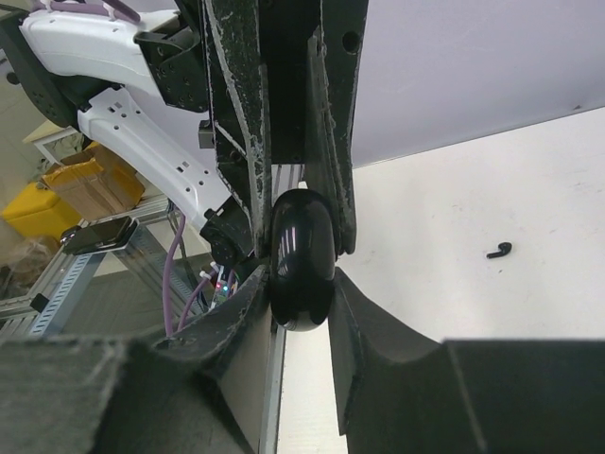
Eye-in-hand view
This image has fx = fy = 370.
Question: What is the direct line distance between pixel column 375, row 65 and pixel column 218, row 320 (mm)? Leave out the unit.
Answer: 652

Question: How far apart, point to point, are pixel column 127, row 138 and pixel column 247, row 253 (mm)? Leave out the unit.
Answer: 196

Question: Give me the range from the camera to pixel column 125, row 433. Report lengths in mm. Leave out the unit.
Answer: 32

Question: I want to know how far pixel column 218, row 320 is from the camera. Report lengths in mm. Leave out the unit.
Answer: 91

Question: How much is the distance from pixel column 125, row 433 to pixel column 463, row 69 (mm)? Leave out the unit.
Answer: 741

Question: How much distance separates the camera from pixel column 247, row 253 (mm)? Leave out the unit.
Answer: 465

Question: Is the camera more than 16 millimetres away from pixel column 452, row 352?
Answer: yes

